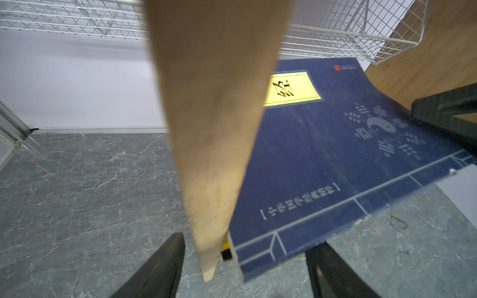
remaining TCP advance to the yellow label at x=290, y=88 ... 9.3 centimetres
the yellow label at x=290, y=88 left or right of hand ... Right
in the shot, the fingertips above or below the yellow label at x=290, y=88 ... Below
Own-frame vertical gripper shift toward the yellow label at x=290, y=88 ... Up
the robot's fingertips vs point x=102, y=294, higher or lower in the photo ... Higher
